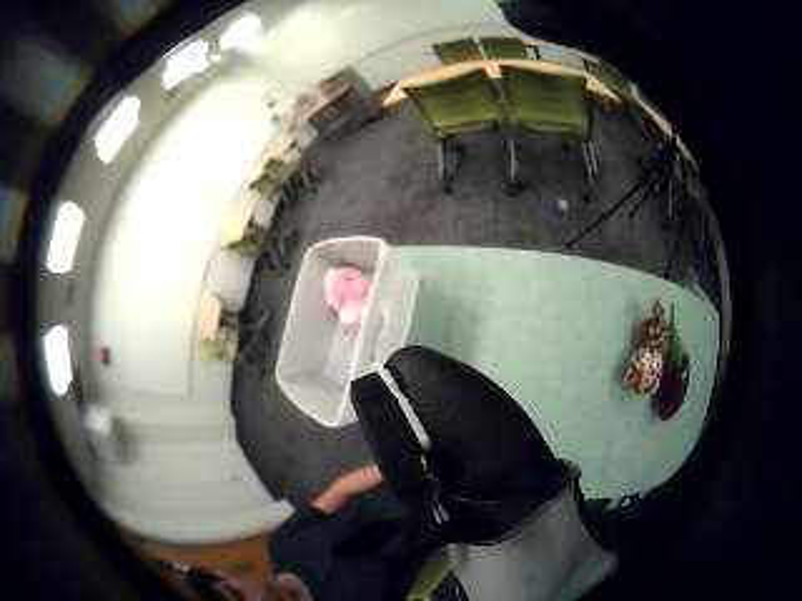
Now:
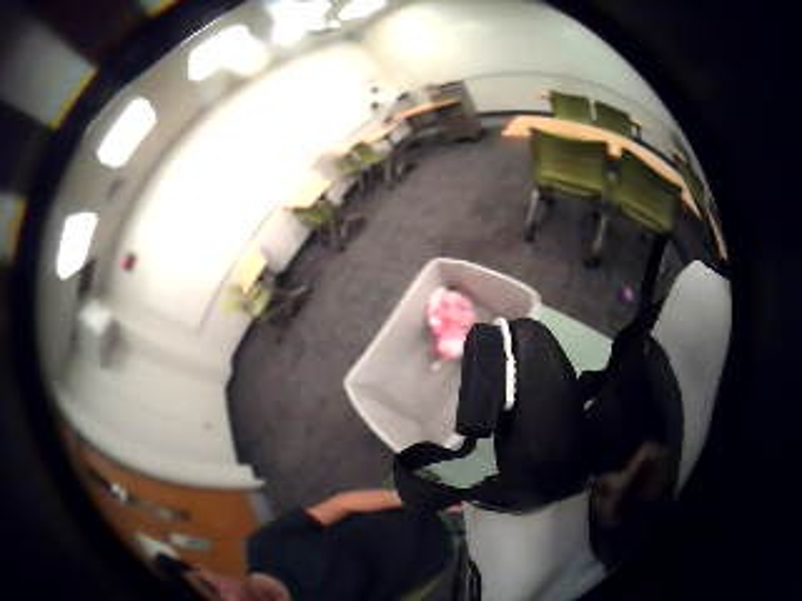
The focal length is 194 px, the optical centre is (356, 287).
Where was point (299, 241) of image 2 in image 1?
[248, 273]
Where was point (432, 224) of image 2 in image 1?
[357, 211]
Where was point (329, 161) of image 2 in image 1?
[248, 188]
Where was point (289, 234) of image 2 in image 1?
[235, 270]
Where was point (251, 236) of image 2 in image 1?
[201, 286]
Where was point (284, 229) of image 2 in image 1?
[228, 268]
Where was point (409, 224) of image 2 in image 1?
[338, 219]
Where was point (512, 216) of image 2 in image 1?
[427, 176]
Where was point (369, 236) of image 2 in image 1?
[307, 244]
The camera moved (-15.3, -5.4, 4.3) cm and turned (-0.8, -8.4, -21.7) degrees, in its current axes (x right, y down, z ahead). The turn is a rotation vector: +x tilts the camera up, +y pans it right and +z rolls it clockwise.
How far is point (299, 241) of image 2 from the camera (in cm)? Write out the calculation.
Match in image 1: (248, 273)
Lens distortion: too large to triangulate
Estimated depth ≈ 241.2 cm
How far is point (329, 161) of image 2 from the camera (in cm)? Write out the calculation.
Match in image 1: (248, 188)
Lens distortion: too large to triangulate
Estimated depth ≈ 230.7 cm
